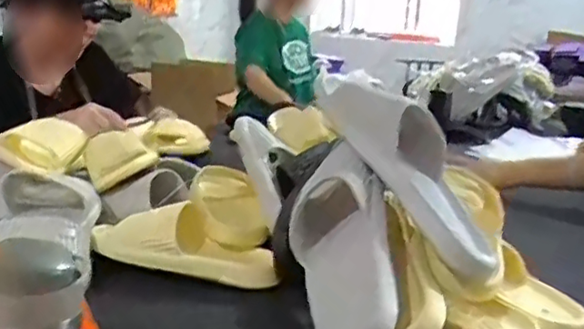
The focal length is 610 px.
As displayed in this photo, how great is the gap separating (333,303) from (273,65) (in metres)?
1.601

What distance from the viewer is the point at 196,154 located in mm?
1274

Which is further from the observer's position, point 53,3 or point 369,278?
point 53,3

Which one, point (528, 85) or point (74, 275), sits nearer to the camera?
point (74, 275)

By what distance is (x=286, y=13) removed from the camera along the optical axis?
2120 mm

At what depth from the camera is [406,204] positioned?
62.6 centimetres

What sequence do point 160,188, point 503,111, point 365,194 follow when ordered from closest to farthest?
point 365,194 < point 160,188 < point 503,111

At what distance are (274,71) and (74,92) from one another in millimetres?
851

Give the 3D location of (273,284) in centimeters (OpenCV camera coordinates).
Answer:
(-2.1, 13.4, 67.6)

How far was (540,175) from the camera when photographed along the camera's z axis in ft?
3.652

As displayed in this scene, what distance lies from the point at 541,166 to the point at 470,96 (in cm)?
84.1

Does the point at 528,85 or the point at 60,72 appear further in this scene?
the point at 528,85

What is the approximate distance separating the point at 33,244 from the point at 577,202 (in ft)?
3.148

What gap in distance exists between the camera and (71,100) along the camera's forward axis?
4.678ft

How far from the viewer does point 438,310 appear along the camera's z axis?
546mm

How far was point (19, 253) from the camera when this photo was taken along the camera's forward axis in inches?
17.23

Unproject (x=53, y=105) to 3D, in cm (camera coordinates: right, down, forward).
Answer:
(-54.4, -13.4, 138.8)

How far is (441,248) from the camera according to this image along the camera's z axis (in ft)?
1.958

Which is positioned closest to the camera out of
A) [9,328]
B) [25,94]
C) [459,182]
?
[9,328]

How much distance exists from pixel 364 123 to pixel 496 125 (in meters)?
1.450

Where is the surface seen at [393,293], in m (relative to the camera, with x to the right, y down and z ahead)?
(0.090, 0.115, 0.542)

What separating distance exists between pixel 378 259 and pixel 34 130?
0.568 meters

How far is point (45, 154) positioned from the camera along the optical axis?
2.827 feet
